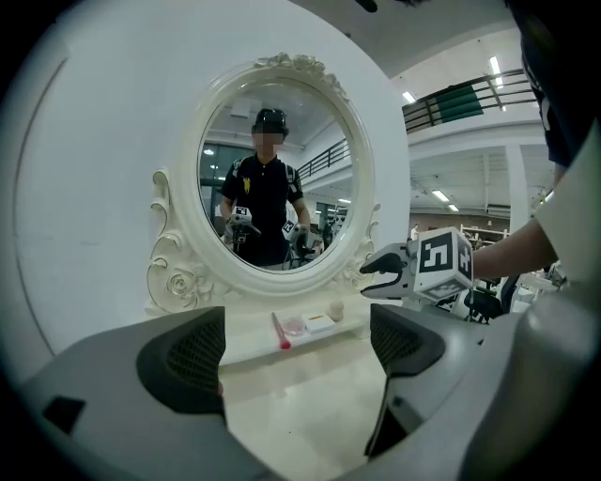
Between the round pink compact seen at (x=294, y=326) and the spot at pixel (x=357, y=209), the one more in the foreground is the round pink compact seen at (x=294, y=326).
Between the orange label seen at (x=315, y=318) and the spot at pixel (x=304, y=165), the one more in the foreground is the orange label seen at (x=315, y=318).
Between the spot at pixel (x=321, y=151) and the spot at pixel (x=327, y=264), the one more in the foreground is the spot at pixel (x=327, y=264).
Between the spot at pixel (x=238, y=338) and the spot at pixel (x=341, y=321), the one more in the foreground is the spot at pixel (x=238, y=338).
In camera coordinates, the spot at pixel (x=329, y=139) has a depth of 427.7 cm.
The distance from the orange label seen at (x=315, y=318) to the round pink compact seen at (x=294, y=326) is 5.7 cm.
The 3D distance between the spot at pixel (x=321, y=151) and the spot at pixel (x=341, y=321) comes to 534.5 cm.
